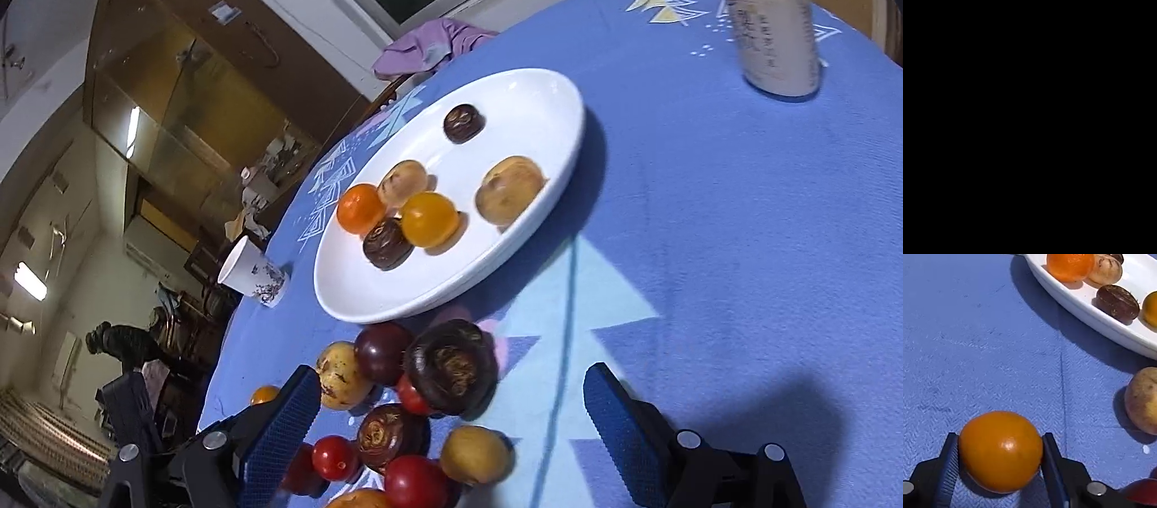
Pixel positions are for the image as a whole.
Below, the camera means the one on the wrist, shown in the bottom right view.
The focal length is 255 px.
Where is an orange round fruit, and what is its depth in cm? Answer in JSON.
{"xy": [1001, 457], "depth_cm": 9.7}
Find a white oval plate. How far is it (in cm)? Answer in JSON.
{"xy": [1090, 310], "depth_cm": 16.6}
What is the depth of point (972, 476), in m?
0.105
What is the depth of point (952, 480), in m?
0.100
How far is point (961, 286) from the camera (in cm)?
22.0
